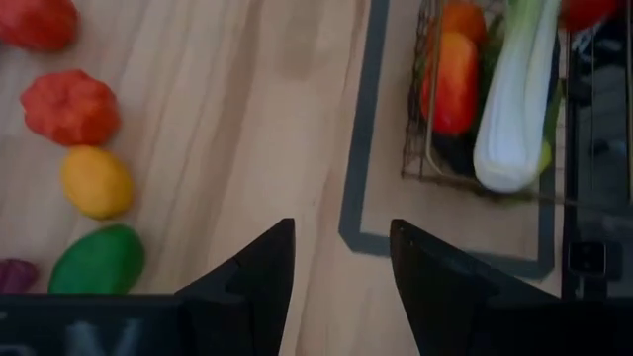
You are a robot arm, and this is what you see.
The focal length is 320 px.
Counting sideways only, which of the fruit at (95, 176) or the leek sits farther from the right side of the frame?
the fruit

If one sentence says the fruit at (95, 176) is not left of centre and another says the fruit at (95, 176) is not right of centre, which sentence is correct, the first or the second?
the second

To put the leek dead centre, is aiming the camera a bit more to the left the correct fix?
no

